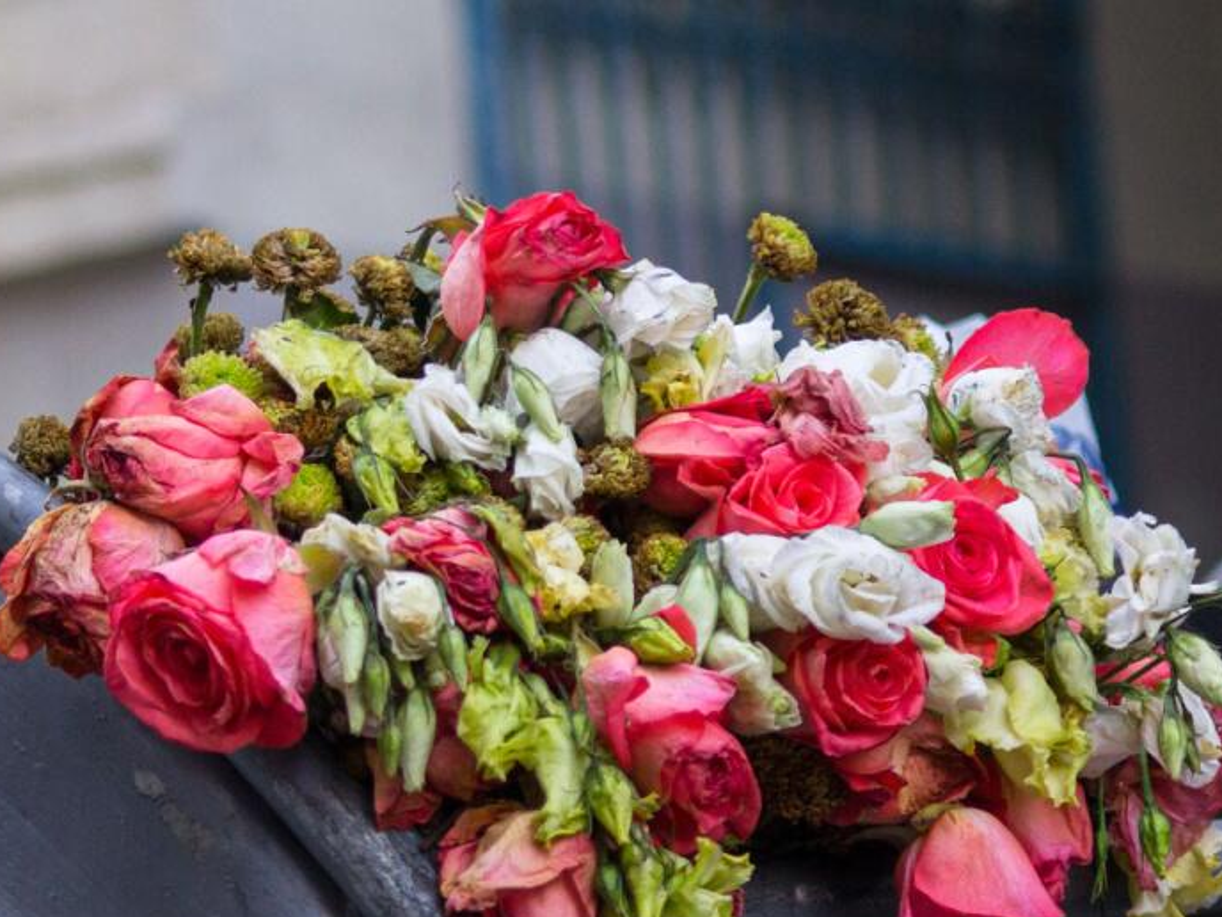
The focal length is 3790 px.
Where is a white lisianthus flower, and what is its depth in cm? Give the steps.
Position in the image: (832, 583)
Opposite edges: (723, 560), (944, 605)
Size in the image = sqrt((944 - 723)^2 + (605 - 560)^2) = 226 px
Real size ≈ 6.2 cm
Depth = focal length * real size / size in the image = 3790 * 6.2 / 226 = 104.0 cm
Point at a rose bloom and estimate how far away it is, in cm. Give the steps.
Position in the image: (182, 454)
Opposite edges: (73, 429), (292, 477)
Size in the image = sqrt((292 - 73)^2 + (477 - 429)^2) = 224 px
Real size ≈ 6.1 cm
Depth = focal length * real size / size in the image = 3790 * 6.1 / 224 = 103.2 cm
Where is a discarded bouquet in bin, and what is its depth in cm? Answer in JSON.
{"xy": [668, 615], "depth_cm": 104.9}
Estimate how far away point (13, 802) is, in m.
1.090
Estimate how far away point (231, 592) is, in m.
0.998
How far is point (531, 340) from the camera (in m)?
1.118
